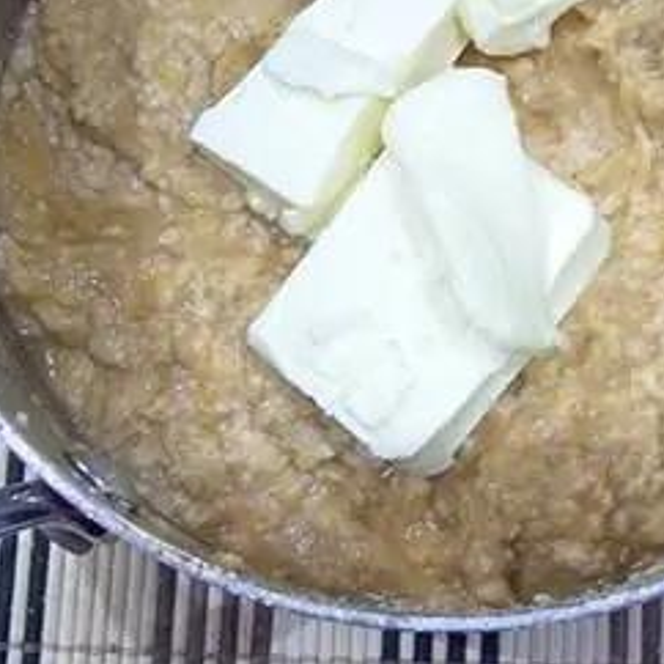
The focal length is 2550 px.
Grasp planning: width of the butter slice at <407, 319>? Just about 4.8 centimetres.
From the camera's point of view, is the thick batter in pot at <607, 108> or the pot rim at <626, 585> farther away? The thick batter in pot is farther.
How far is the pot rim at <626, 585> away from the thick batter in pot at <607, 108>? roughly 11.2 centimetres
